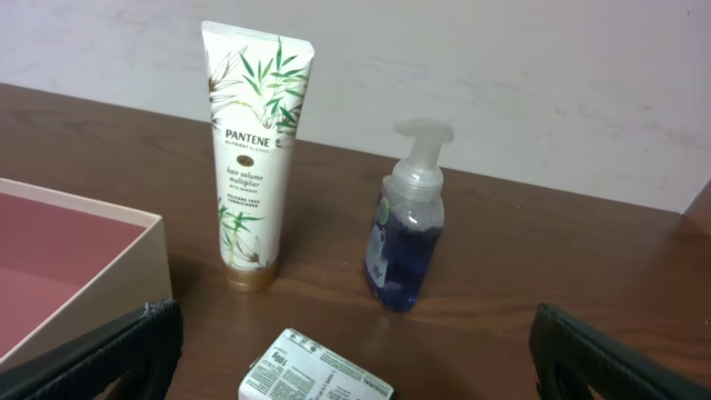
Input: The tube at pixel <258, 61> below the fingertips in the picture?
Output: nope
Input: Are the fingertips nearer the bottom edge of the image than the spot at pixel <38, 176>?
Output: yep
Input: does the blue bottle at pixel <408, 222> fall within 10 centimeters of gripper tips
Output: nope
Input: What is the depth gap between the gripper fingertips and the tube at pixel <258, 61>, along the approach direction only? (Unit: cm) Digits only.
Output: 18
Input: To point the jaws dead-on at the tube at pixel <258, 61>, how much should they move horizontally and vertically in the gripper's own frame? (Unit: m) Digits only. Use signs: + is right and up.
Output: -0.06, 0.05
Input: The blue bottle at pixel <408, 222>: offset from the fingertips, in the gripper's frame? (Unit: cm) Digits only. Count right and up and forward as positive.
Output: 4, -6, 18
